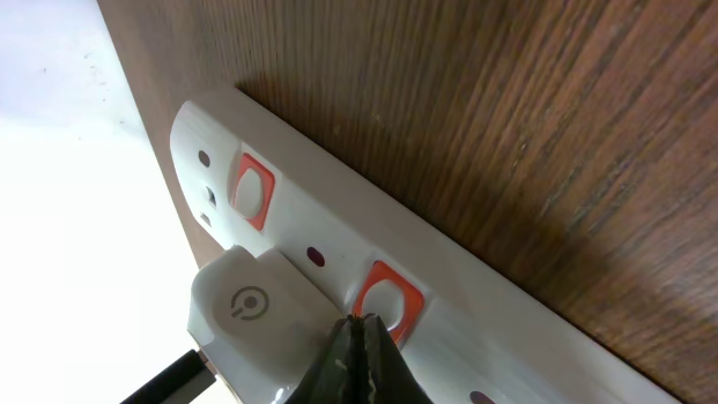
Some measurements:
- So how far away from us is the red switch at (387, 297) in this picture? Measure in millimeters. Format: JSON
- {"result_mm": 95}
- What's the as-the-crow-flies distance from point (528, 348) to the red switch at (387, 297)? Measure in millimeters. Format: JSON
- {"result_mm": 33}
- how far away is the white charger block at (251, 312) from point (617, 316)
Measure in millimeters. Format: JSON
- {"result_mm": 82}
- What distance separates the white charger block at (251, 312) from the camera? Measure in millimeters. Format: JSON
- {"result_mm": 93}
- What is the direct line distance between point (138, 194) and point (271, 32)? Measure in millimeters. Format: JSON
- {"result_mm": 217}
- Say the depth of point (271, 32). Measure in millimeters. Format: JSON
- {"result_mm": 107}
